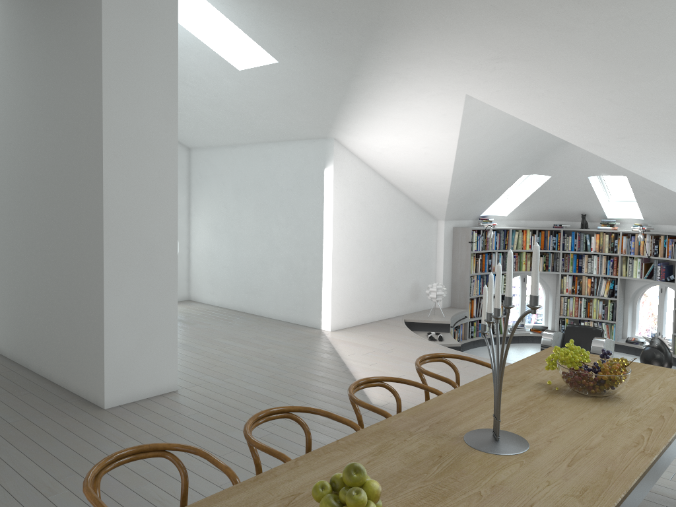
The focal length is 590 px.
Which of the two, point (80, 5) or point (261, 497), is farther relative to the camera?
point (80, 5)

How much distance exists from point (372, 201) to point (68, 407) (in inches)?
193

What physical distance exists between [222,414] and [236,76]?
397 cm

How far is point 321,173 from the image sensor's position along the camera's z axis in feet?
26.1

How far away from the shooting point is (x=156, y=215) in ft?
17.0

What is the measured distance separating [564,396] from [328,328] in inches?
202

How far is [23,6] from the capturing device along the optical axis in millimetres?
5777

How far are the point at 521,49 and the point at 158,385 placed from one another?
14.2 ft

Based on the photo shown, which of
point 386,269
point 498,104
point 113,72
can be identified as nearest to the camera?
point 113,72

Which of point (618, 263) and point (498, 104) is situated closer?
point (498, 104)

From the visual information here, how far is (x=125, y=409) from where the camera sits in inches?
194

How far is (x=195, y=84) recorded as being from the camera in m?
7.46

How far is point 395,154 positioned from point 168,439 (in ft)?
15.5

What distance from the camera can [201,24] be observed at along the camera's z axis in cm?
633

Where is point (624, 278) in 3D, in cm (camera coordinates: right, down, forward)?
(490, 74, 1001)

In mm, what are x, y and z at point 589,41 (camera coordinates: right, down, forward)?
(1963, -1521, 4572)

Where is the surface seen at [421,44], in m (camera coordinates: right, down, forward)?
(0.75, -1.72, 5.25)

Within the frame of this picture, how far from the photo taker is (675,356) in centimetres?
908

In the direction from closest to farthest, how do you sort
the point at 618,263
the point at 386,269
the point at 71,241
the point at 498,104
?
1. the point at 71,241
2. the point at 498,104
3. the point at 386,269
4. the point at 618,263

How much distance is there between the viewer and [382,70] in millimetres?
5852

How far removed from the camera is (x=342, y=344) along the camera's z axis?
23.7ft

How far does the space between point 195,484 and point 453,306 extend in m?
6.94
